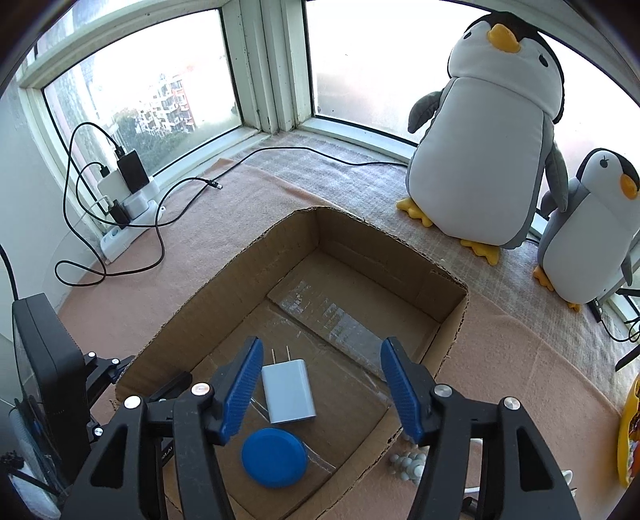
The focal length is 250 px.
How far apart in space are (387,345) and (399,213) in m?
0.24

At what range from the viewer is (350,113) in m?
0.41

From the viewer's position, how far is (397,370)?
90mm

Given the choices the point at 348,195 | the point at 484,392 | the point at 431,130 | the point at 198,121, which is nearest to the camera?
the point at 484,392

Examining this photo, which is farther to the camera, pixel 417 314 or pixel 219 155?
pixel 219 155

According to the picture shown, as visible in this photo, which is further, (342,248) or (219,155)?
(219,155)

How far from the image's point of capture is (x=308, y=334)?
218mm

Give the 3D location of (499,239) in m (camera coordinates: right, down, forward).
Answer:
(0.215, -0.047, 0.240)

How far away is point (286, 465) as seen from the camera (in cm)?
13.9

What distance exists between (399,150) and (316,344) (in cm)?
35.3

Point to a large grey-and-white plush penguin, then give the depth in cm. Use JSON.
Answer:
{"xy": [484, 160], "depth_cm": 19.1}

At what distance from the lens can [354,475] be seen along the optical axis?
113 mm

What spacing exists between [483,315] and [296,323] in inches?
7.63

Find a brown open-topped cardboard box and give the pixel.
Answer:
(452,321)

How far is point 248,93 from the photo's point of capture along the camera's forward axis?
0.39 meters

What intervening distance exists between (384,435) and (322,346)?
0.10 m

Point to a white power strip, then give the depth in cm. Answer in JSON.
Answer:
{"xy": [117, 245], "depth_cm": 29.3}

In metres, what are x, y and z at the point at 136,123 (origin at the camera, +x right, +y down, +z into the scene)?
(-0.332, -0.280, 0.283)

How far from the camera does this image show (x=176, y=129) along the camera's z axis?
0.36m

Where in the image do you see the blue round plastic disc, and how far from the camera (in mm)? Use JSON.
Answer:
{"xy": [275, 457], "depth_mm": 142}

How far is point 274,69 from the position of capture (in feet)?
1.15
